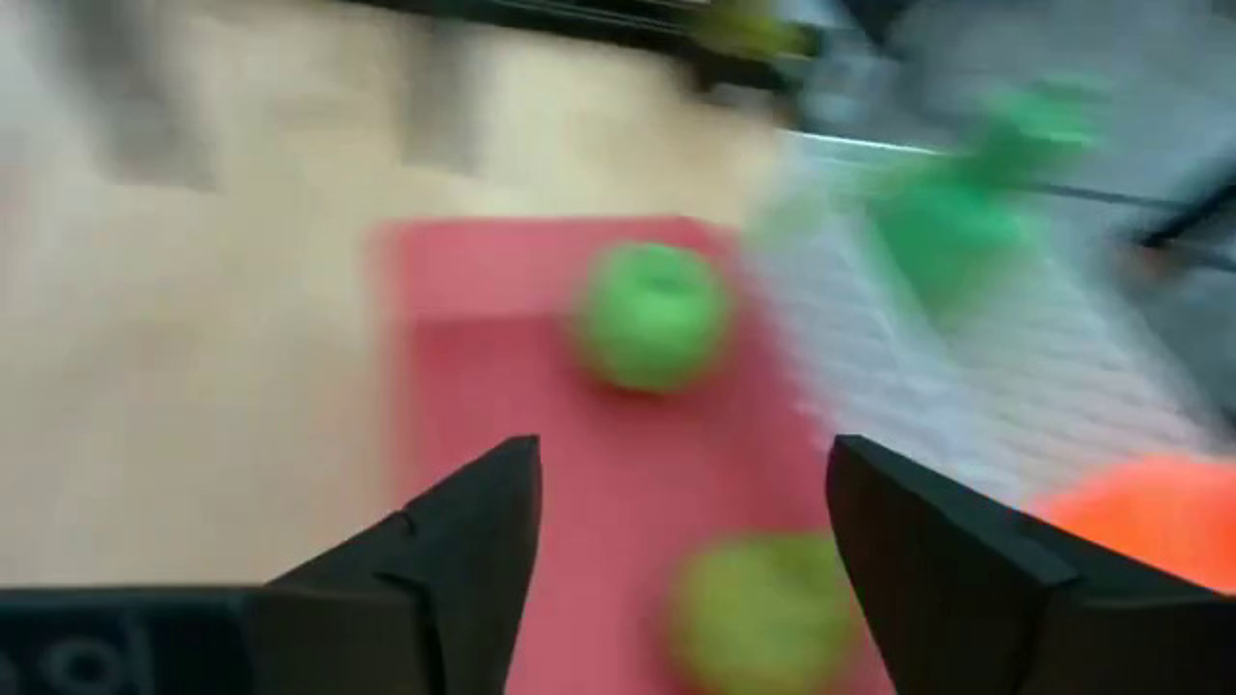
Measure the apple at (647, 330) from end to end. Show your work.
Real size ≈ 7.7 cm
Edge pixels: (633, 388), (669, 245)
Size in pixels = √((669 − 633)² + (388 − 245)²) = 147 px
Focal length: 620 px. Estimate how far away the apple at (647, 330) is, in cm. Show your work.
Distance from the camera = focal length × real size / size in pixels = 620 × 7.7 / 147 = 32.5 cm
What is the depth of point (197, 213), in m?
0.346
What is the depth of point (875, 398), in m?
0.287
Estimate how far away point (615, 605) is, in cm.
28.4
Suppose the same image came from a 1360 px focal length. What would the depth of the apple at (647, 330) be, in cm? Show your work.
Distance from the camera = focal length × real size / size in pixels = 1360 × 7.7 / 147 = 71.2 cm
